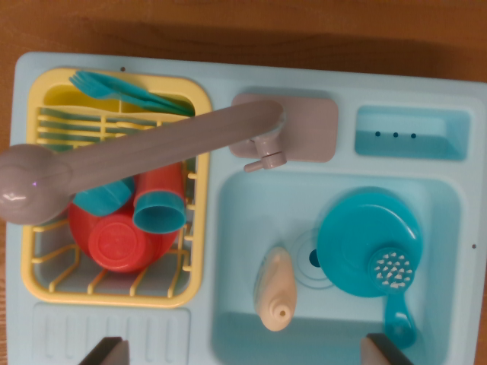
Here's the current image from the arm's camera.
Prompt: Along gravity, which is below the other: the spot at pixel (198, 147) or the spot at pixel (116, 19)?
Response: the spot at pixel (116, 19)

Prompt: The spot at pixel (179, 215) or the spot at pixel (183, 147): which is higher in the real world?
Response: the spot at pixel (183, 147)

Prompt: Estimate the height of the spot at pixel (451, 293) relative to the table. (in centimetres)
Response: 8.2cm

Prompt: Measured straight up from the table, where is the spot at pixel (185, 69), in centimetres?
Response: 9.9cm

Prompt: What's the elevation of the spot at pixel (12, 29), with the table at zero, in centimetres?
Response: 0.0cm

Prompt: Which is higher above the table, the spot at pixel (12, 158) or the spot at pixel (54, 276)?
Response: the spot at pixel (12, 158)

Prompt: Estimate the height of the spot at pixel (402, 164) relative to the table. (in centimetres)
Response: 9.7cm

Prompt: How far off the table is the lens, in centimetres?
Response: 47.7cm

